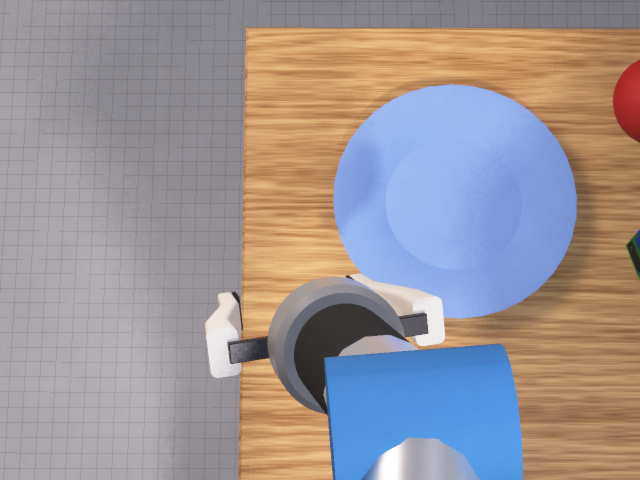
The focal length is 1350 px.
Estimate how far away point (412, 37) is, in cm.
102.7
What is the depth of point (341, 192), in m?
0.98
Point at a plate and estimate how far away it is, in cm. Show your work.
Position in the image: (456, 198)
Edges: (349, 142), (564, 252)
Size in the image = sqrt((564 - 349)**2 + (252 - 142)**2) = 242 px
Physical size ~ 17.5 cm
Distance from the camera = focal length * physical size / size in the image = 1350 * 17.5 / 242 = 97.6 cm
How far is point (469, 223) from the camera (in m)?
0.99
